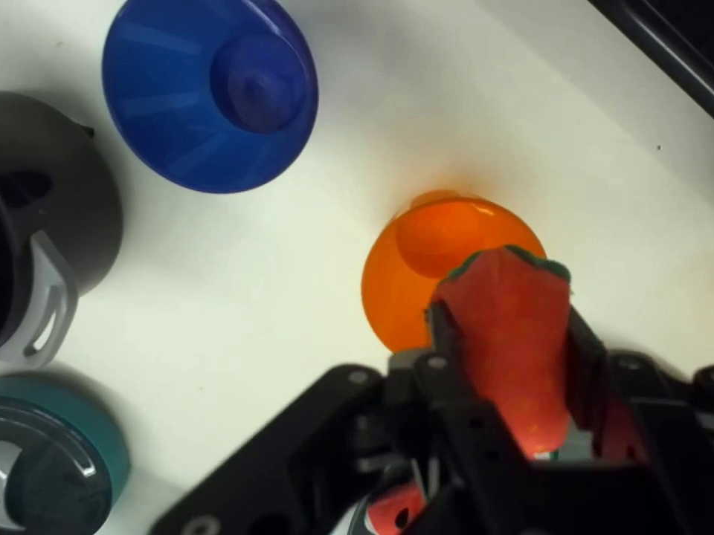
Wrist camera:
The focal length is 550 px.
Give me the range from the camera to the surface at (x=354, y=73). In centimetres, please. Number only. 27.3
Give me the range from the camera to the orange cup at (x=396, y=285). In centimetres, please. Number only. 27.9
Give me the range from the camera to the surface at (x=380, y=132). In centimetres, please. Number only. 28.1
